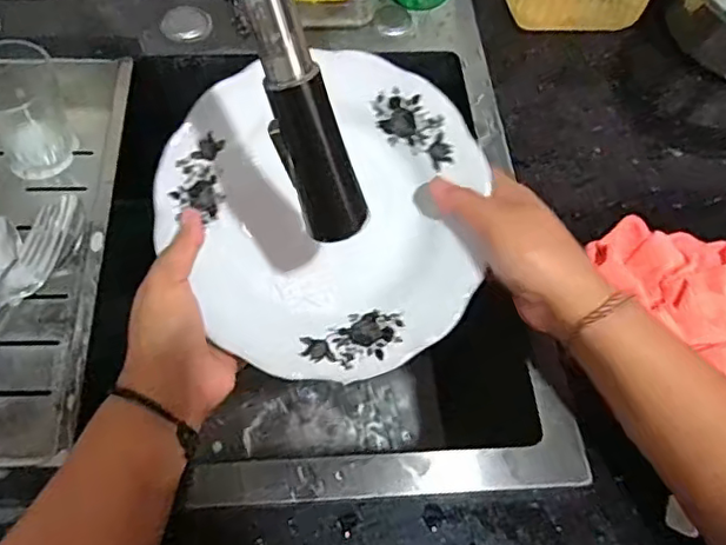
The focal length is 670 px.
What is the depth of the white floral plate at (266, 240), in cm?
43.6
